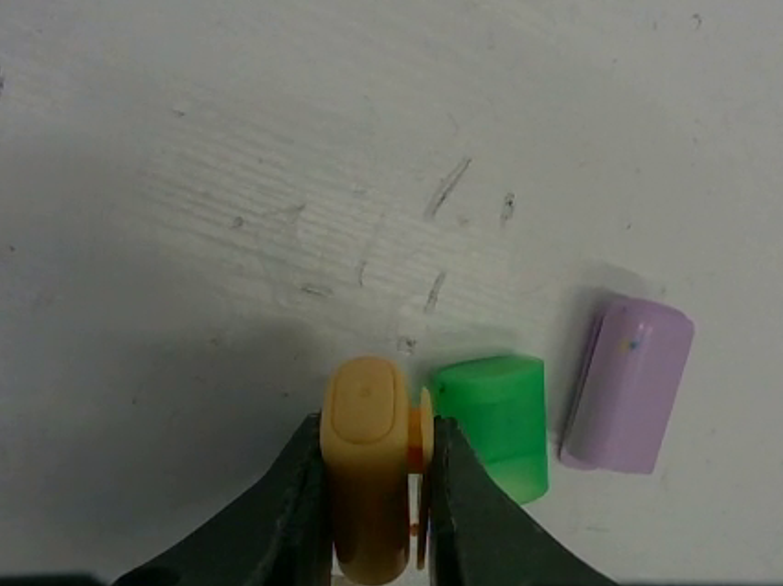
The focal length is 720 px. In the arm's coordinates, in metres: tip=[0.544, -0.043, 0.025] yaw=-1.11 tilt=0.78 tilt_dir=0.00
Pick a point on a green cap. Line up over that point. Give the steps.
Green cap: pixel (493, 397)
Going straight down, the gripper lands at: (382, 412)
Error right in the image ≈ 0.021 m
Error up in the image ≈ 0.004 m
Image right, in the arm's axes = (cos(yaw), sin(yaw)) = (cos(-1.11), sin(-1.11)) = (0.445, -0.896)
Image up, in the arm's axes = (-sin(yaw), cos(yaw)) = (0.896, 0.445)
Move = error right × image right + error up × image up = 0.021 × (0.445, -0.896) + 0.004 × (0.896, 0.445) = (0.013, -0.017) m
Target = tip + move = (0.544, -0.043) + (0.013, -0.017) = (0.557, -0.060) m
Distance to move = √(0.013² + (-0.017)²) = 0.021 m
Lined up before the move (within 0.02 m)? 0.021 ≥ 0.02, so no
